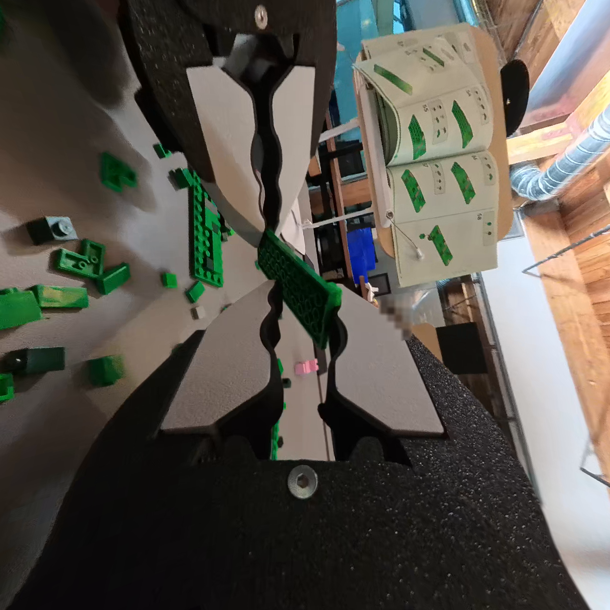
the spot at column 118, row 348 or the spot at column 143, row 133 farther away ... spot at column 143, row 133
estimated depth of the spot at column 545, row 301 (feet) ... 10.7
the spot at column 600, row 227 camera distance (feet) ... 9.3
closer: the spot at column 482, row 368 or the spot at column 536, row 334 ... spot at column 482, row 368
